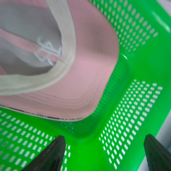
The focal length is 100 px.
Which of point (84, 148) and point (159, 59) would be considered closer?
point (159, 59)

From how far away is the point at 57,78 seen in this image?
159 millimetres

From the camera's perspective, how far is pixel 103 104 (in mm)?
206

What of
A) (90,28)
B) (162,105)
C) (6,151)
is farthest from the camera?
(90,28)

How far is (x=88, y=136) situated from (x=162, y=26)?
21.9cm

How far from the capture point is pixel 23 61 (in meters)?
0.17

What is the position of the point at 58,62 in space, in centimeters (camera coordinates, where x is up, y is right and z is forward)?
(3.4, -4.1, 16.7)

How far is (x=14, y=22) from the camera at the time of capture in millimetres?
172

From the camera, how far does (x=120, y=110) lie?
0.579ft

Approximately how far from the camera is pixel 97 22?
16.5 centimetres

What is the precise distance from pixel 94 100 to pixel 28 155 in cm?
11.5

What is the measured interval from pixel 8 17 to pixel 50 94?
124mm

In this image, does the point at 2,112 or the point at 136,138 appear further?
the point at 2,112

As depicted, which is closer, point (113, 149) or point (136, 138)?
point (136, 138)

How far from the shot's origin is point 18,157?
150 mm

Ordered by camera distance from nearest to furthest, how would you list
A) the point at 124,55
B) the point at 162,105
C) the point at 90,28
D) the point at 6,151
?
the point at 162,105
the point at 6,151
the point at 90,28
the point at 124,55

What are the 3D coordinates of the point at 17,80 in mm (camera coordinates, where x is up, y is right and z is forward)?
(6, -82, 143)

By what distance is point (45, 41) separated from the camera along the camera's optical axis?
179mm

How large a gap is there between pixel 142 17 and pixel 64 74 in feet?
0.45

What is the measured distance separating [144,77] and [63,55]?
146mm

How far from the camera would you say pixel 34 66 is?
6.77 inches

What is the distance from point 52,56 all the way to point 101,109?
0.423ft

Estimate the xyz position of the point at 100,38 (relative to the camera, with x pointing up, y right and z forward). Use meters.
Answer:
(0.077, 0.026, 0.171)
